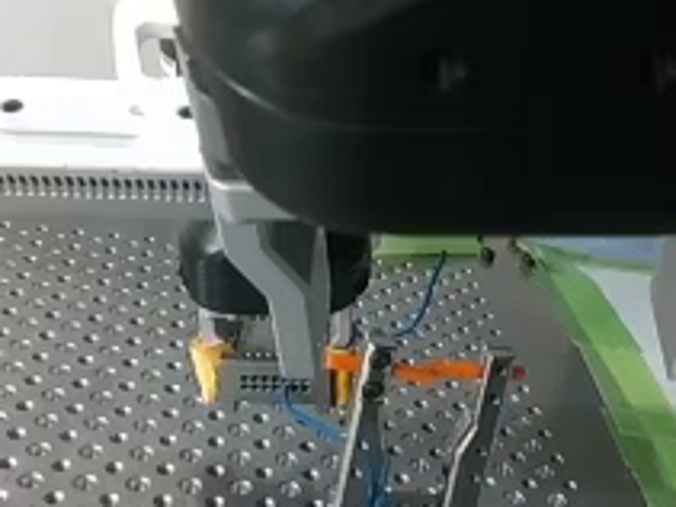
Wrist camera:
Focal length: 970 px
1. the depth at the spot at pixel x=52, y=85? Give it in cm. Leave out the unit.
27.2
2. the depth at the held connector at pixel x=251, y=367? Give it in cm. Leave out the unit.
39.0
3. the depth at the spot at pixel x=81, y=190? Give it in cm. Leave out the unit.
27.1
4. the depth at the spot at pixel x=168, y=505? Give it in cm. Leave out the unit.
39.1
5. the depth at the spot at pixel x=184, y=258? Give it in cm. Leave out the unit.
36.8
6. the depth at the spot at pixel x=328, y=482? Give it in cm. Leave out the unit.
41.2
